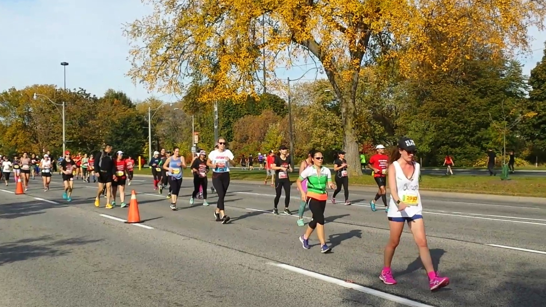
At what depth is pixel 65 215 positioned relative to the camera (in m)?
15.1

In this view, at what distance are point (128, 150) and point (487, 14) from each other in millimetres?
56655

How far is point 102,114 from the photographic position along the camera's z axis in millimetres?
71105

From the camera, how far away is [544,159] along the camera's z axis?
58453 millimetres

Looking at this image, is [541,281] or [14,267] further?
[14,267]

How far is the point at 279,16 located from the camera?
24375mm

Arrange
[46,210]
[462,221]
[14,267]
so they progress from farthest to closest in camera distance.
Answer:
[46,210] → [462,221] → [14,267]

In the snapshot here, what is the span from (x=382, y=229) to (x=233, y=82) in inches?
651

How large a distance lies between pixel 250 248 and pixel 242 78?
18.2 m

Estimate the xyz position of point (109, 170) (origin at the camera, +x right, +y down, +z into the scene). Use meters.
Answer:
(-4.65, 0.48, 16.21)

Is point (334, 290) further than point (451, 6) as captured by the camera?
No

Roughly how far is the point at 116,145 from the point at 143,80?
4569 centimetres

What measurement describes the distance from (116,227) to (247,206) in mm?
5620

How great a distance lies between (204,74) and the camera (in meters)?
28.4

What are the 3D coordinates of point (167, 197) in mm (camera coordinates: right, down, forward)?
(-3857, 1627, 21006)

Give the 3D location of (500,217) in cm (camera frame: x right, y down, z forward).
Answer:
(547, 154, 1406)

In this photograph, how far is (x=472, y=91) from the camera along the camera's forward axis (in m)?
59.1

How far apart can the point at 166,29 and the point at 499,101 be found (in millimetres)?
41739

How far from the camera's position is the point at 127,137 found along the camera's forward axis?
74.5 m

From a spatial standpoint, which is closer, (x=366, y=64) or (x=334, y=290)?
(x=334, y=290)

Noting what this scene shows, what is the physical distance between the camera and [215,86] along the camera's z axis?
2798 cm

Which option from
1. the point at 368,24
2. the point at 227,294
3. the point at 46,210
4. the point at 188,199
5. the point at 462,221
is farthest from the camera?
the point at 368,24

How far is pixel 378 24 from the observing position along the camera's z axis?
23245mm
